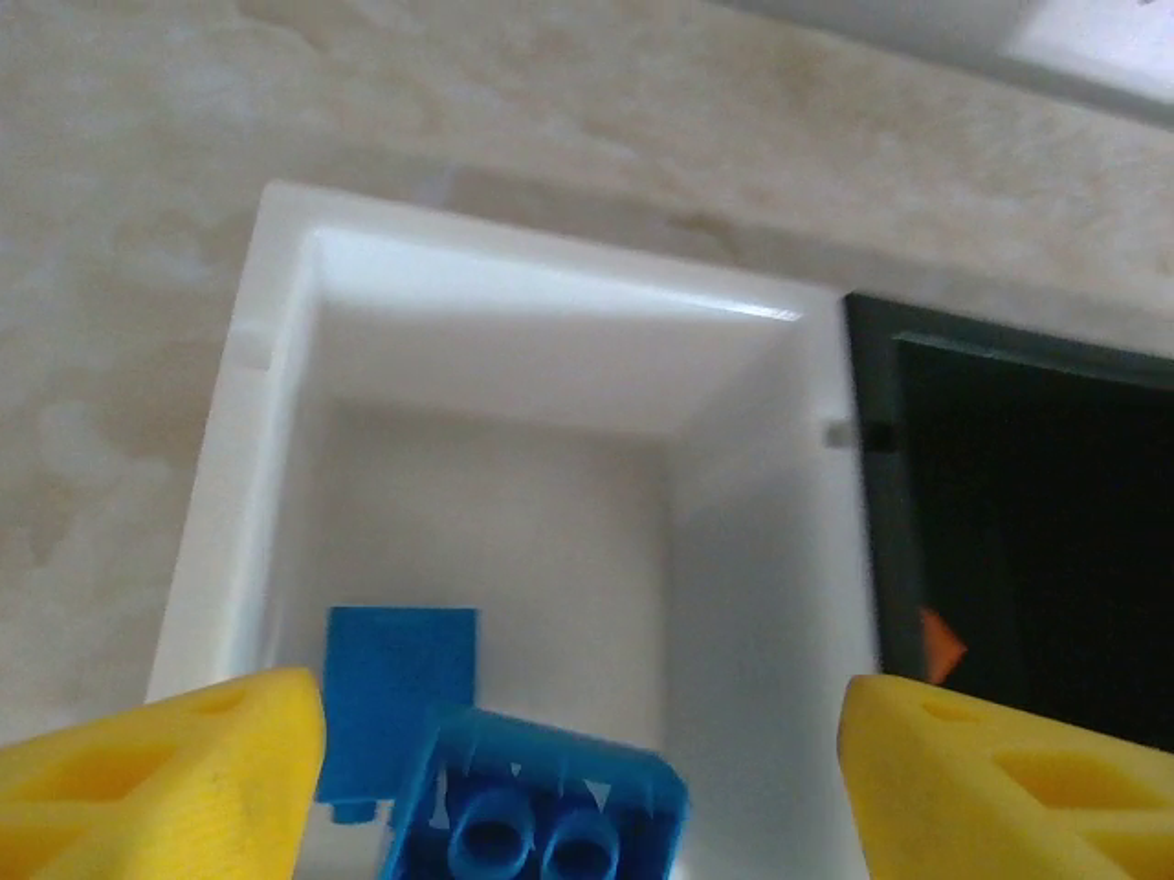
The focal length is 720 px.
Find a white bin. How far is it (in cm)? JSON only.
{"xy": [241, 461], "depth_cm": 11.5}
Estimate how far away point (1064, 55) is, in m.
0.35
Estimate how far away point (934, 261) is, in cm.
28.2
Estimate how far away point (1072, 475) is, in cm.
21.5
